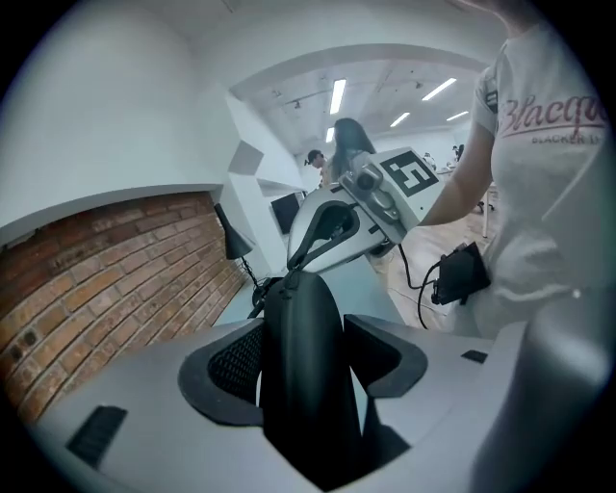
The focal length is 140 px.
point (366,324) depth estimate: 8.9 cm
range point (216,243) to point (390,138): 467.3 cm
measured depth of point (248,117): 90.5 cm
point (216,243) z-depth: 81.1 cm
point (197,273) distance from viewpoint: 62.5 cm
